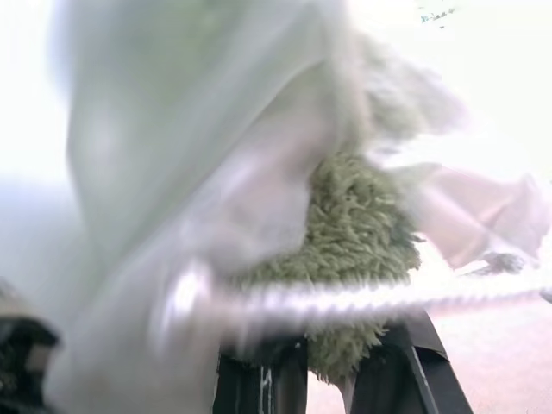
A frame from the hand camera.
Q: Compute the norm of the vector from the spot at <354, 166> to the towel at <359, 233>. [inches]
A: Best guess: 0.5in.
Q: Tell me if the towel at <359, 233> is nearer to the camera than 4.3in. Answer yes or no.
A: Yes
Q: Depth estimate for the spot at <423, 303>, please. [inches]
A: Approximately 2.4in.
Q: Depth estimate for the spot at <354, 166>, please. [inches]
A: I'd estimate 2.7in.
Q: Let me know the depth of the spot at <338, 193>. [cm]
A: It's 6.7cm away.
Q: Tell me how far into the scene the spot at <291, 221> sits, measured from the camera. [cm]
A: Estimated at 7.0cm.
